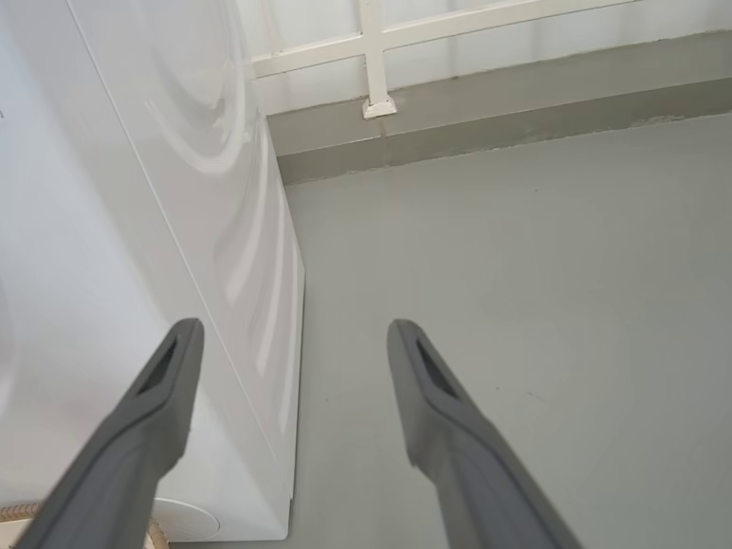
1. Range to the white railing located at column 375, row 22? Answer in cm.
88.9 centimetres
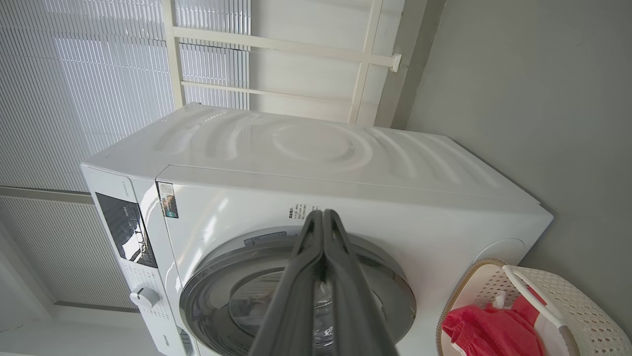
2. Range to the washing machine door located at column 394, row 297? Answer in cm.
44.0 centimetres
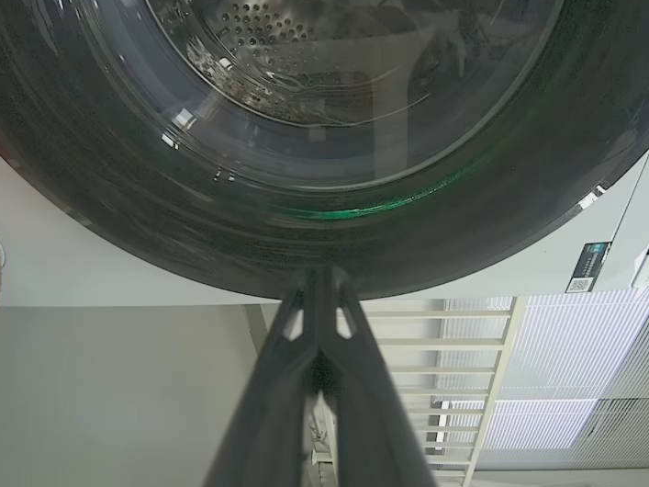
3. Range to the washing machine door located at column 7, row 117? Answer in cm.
28.9 centimetres
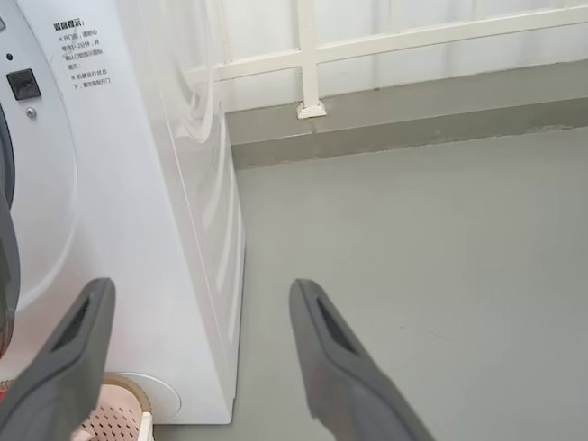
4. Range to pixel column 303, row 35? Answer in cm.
107.8 centimetres
